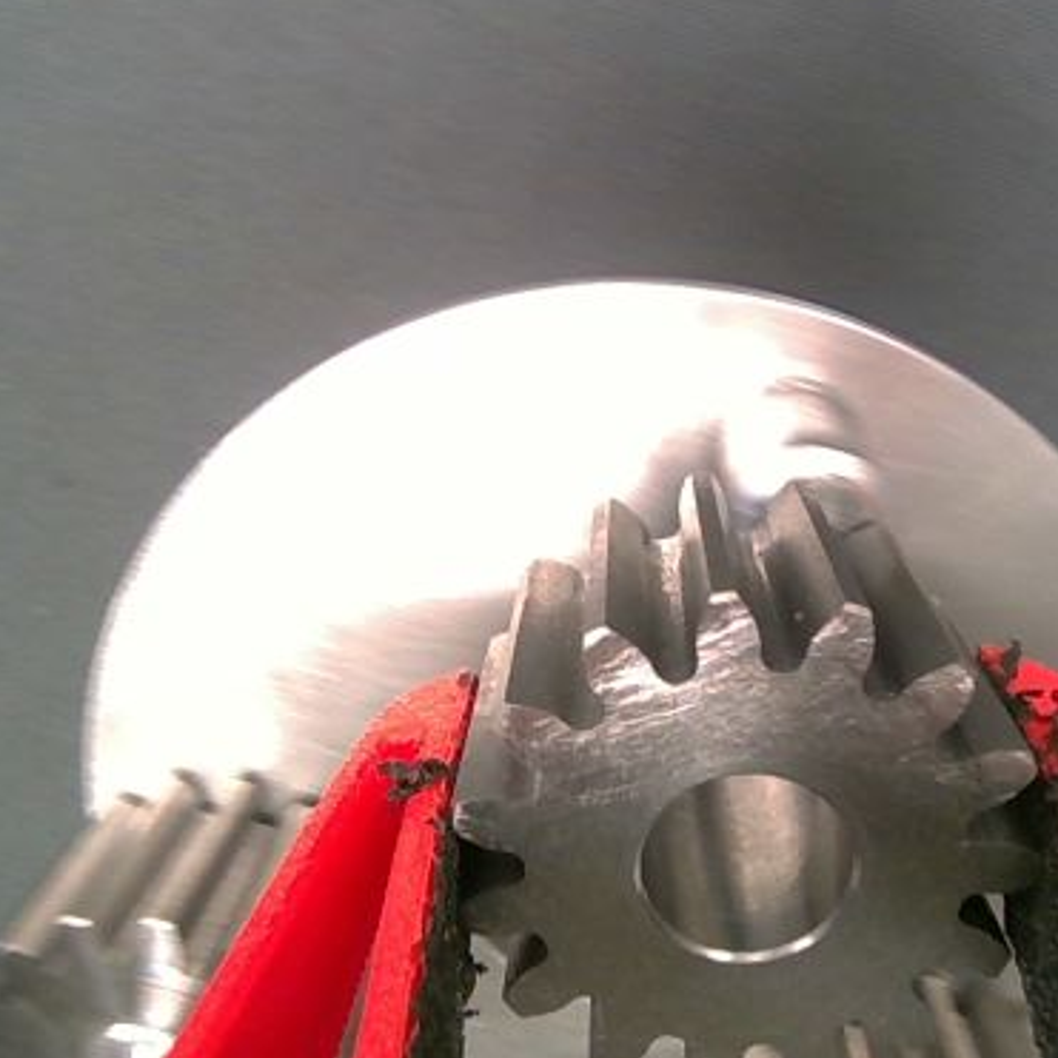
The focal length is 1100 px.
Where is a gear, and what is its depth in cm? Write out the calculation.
Location: (745, 762)
Edges: (460, 787), (1022, 787)
Apparent span = 1022 − 460 = 562 px
True span ≈ 3.9 cm
Distance from the camera = focal length × true span / apparent span = 1100 × 3.9 / 562 = 7.6 cm
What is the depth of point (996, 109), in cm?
12.0
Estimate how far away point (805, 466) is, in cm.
12.2
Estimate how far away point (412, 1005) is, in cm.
6.2
